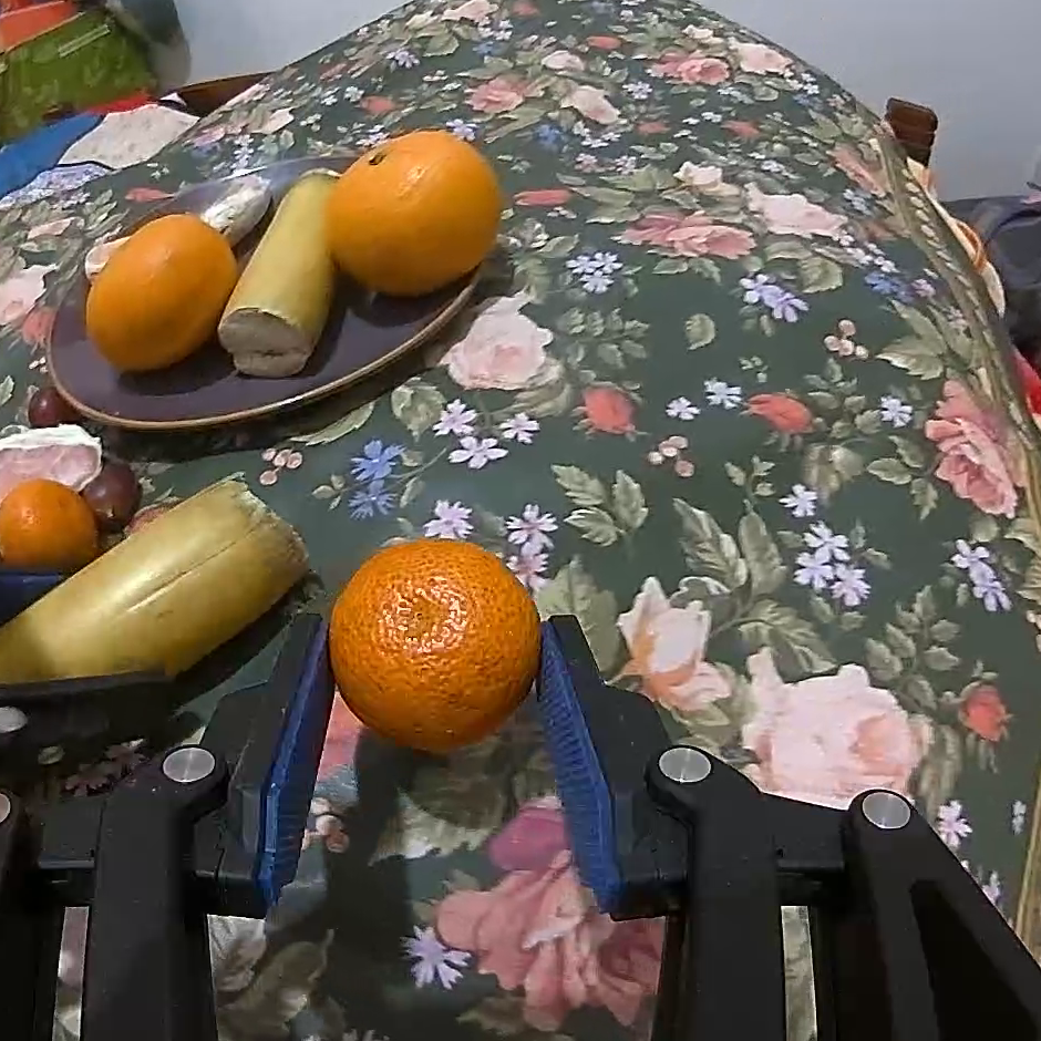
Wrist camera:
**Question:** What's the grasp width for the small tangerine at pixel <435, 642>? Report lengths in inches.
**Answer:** 1.4 inches or so.

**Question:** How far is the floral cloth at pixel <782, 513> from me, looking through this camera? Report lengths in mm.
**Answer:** Depth: 194 millimetres.

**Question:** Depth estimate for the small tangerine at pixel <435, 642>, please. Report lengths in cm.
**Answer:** Estimated at 10.3 centimetres.

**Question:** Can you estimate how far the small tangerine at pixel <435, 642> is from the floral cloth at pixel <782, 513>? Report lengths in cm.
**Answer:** It comes to 14.3 centimetres.

